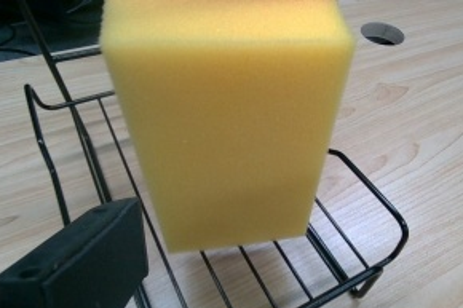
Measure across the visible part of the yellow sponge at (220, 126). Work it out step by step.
Real size ≈ 6.7 cm
Endpoints: (128, 126), (332, 126)
Size in the image = 332 - 128 = 204 px
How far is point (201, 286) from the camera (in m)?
0.20
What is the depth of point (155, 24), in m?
0.09
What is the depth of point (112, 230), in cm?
7.6
